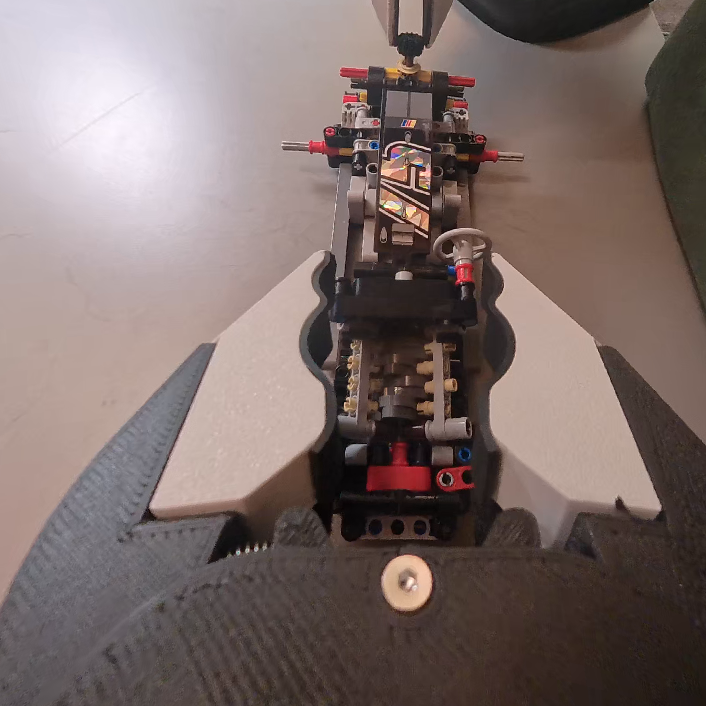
<question>How far off is pixel column 242, row 187 from pixel column 97, row 138?
A. 0.063 metres
B. 0.094 metres</question>
<answer>B</answer>
<question>How far off is pixel column 108, row 197 from pixel column 345, row 287?
A. 0.082 metres
B. 0.323 metres
C. 0.163 metres</question>
<answer>C</answer>
<question>How far off is pixel column 286, row 427 from pixel column 382, row 151?
A. 0.098 metres
B. 0.199 metres
C. 0.140 metres
D. 0.069 metres</question>
<answer>C</answer>
<question>Distance of pixel column 286, row 427 from the lens?
A. 0.043 metres
B. 0.079 metres</question>
<answer>B</answer>
<question>Tell me if pixel column 108, row 197 is farther away than pixel column 382, row 151.
A. Yes
B. No</question>
<answer>A</answer>
<question>Need depth of pixel column 97, row 138 from the camera.
A. 0.126 metres
B. 0.255 metres</question>
<answer>B</answer>
